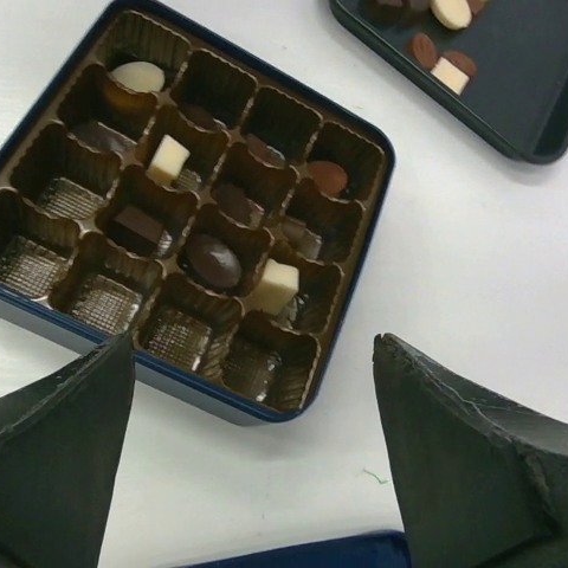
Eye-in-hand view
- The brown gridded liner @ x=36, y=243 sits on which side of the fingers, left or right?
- Left
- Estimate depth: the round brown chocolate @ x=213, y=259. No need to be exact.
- 11 inches
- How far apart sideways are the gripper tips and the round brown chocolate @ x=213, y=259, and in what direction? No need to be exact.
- Left: 1 inch
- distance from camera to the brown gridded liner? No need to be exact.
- 11 inches
